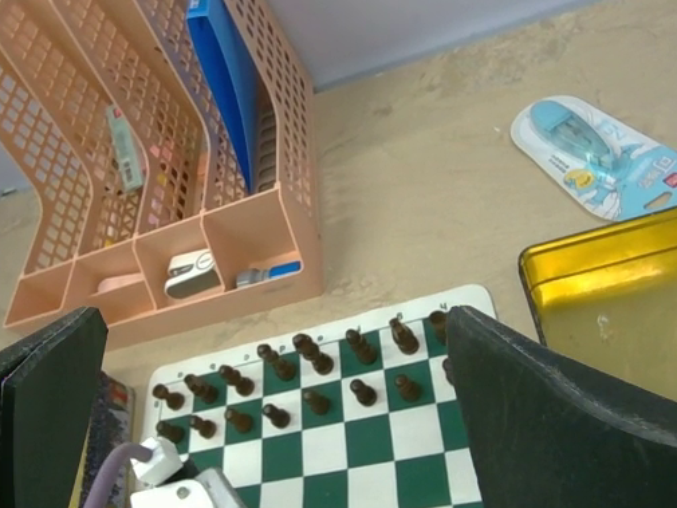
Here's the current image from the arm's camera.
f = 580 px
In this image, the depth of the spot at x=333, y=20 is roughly 67.4 centimeters.
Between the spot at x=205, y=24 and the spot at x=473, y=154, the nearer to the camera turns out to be the spot at x=205, y=24.
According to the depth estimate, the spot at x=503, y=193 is 52.6 centimeters from the camera.
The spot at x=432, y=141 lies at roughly 59.7 centimeters from the camera.
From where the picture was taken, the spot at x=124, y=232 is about 67.8 centimeters away.
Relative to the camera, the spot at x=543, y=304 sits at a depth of 44.6 centimeters.
